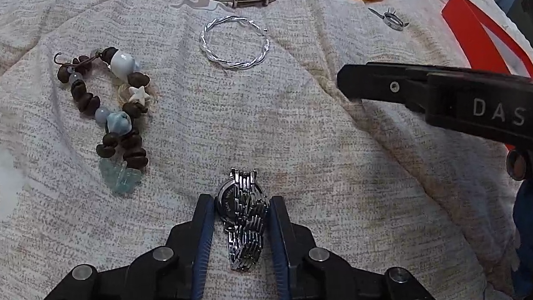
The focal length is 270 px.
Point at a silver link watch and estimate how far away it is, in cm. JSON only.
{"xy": [241, 222], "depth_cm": 10.1}
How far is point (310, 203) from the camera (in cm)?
10.8
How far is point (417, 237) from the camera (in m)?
0.104
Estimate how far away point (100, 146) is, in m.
0.101
